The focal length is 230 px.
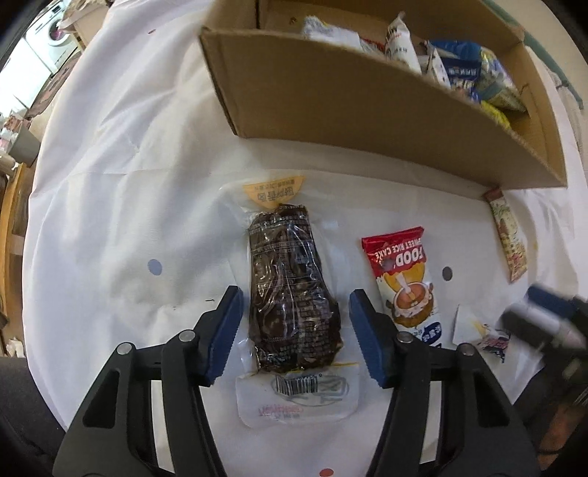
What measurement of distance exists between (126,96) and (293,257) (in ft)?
0.664

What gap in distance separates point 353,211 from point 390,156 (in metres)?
0.050

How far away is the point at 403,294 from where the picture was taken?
0.108 metres

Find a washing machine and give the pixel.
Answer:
(54, 37)

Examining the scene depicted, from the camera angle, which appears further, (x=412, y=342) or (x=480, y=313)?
(x=480, y=313)

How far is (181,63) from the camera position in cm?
14.0

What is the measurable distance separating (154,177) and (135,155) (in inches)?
1.10

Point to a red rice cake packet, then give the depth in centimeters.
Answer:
[402,279], 11.0 centimeters

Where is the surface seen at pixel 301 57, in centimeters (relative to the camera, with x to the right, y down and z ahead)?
(0.2, -6.2, 6.1)

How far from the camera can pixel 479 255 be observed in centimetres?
13.1

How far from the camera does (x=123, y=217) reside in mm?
111

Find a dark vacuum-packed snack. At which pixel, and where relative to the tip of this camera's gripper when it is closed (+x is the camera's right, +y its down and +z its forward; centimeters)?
[287, 257], offset (-0.4, -2.4, -2.1)

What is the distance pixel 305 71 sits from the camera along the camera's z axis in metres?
0.069

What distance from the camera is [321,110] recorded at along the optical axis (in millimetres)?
100

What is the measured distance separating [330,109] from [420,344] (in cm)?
11.0

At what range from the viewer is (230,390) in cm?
9.9

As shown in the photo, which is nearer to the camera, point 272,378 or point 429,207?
point 272,378

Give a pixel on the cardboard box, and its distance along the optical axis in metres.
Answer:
(348,98), 0.086 metres

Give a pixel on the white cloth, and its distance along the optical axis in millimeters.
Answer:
(110, 219), 110 millimeters

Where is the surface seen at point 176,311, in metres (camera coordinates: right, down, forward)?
(-0.065, 0.042, 0.107)

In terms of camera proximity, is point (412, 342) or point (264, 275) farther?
point (264, 275)

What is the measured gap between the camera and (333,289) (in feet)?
0.385
